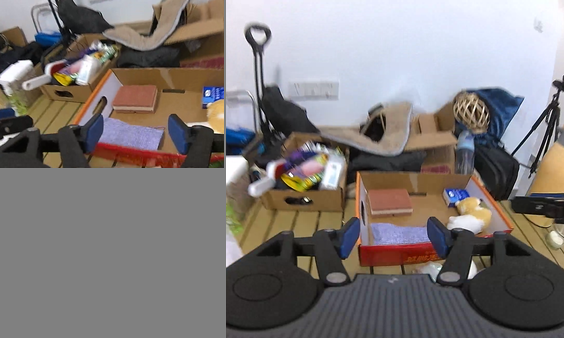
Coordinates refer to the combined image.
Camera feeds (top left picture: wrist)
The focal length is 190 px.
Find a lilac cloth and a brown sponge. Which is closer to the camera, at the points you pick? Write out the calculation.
Lilac cloth: at (133, 134), depth ≈ 36.9 cm
Brown sponge: at (136, 98), depth ≈ 44.9 cm
Compare the depths: 36.9 < 44.9
Closer: lilac cloth
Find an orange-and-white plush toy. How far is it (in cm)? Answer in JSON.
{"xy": [222, 116], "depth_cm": 31.7}
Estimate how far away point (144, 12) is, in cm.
95.8
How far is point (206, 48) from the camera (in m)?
0.547
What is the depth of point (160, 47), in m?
0.504
